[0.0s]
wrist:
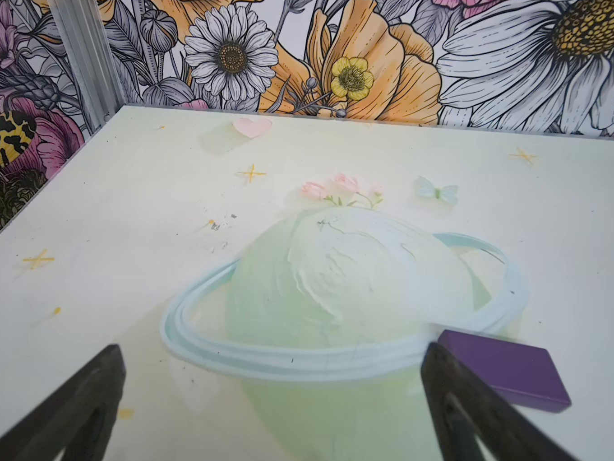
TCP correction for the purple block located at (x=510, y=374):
137mm right; 82mm down
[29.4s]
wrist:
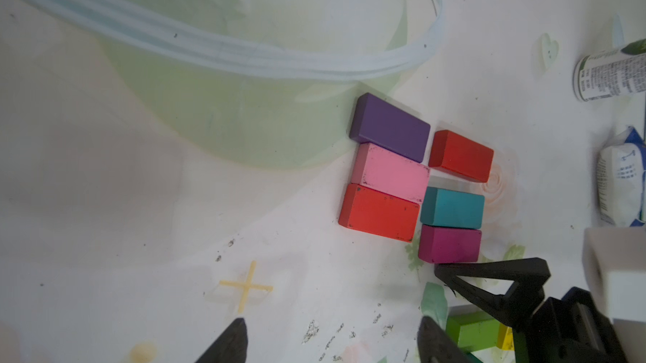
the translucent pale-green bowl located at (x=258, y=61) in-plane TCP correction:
47mm left; 90mm up
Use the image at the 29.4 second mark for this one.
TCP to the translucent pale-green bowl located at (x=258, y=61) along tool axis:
105mm
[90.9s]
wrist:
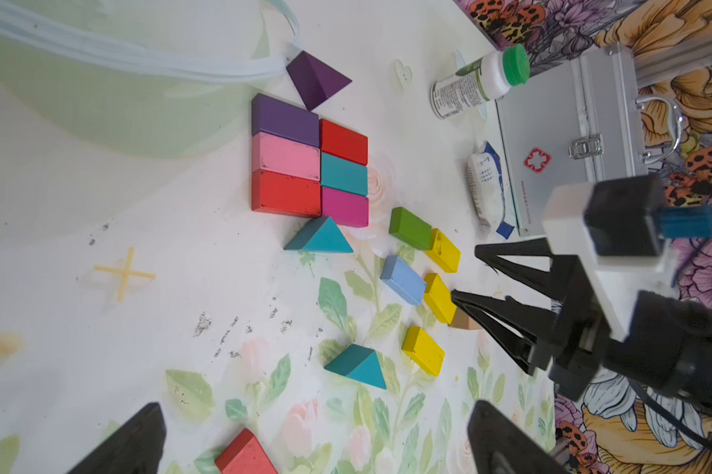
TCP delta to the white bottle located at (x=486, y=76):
198mm right; 90mm up; 352mm forward
